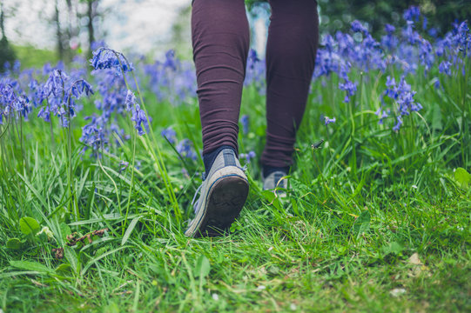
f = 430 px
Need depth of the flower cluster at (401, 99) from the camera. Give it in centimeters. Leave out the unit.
103.2
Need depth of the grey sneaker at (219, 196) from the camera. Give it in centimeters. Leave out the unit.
77.7
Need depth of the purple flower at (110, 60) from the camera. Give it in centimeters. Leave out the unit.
81.8
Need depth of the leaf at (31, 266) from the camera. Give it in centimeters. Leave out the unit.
75.5
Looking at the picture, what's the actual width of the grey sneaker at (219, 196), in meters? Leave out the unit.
0.087
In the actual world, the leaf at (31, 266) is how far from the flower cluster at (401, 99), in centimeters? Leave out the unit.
87.1
